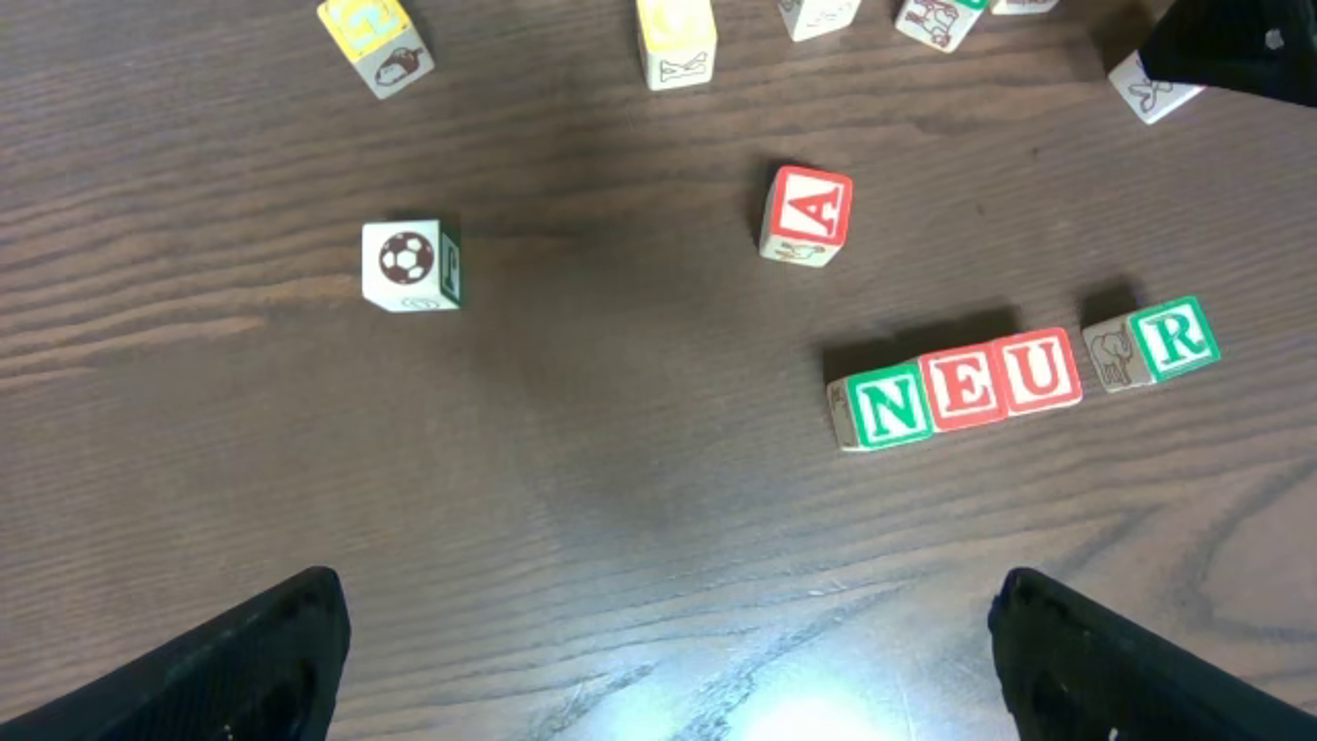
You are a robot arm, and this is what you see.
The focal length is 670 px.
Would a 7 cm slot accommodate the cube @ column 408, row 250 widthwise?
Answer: yes
